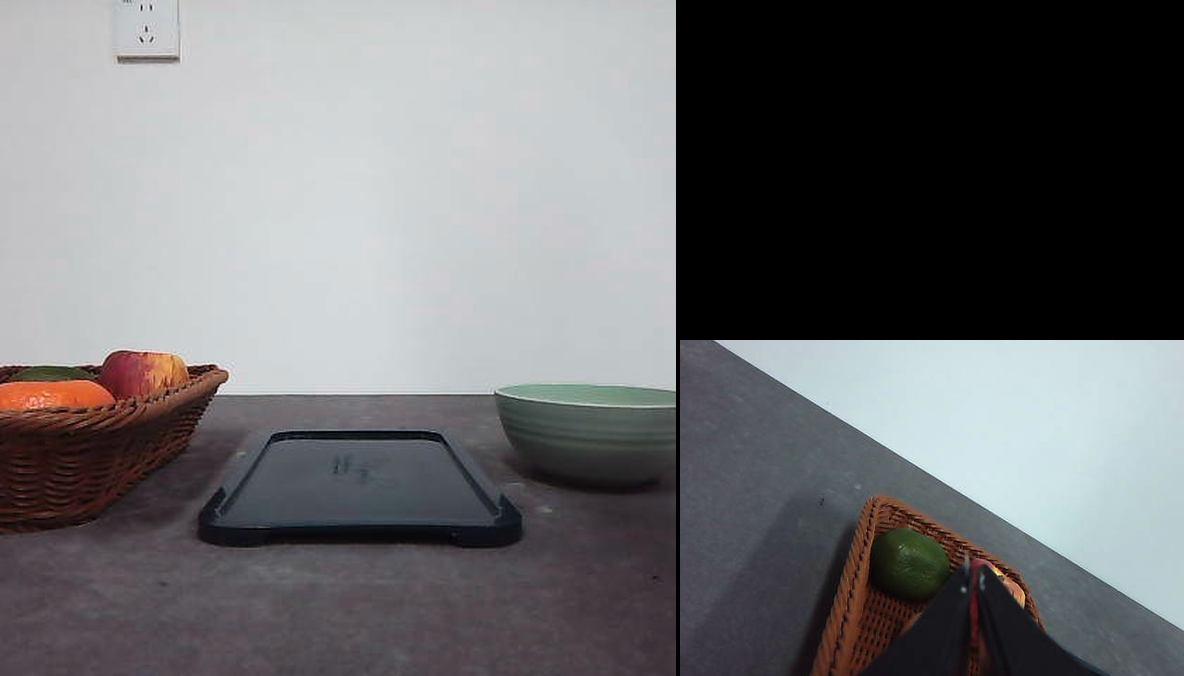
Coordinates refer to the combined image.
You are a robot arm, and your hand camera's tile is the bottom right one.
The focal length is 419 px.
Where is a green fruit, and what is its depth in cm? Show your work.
Pixel: (908, 564)
Opposite edges: (896, 597), (921, 533)
Span in pixels = √((921 - 896)² + (597 - 533)²) = 69 px
Real span ≈ 6.0 cm
Depth = focal length · real span / span in pixels = 419 · 6.0 / 69 = 36.4 cm
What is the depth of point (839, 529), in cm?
43.8
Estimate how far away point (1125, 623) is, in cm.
76.6
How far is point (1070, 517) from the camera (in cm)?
84.4
